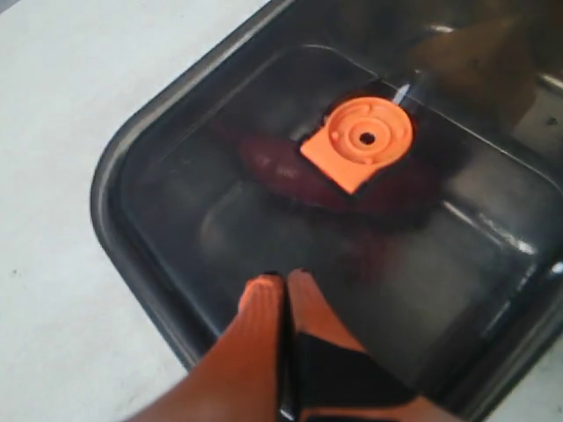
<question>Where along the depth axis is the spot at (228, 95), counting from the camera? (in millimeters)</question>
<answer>roughly 201 millimetres</answer>
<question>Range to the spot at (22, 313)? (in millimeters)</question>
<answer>roughly 206 millimetres</answer>
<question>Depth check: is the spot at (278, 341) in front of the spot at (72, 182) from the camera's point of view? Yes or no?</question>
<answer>yes</answer>
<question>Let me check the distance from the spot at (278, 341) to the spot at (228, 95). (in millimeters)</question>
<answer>roughly 139 millimetres</answer>
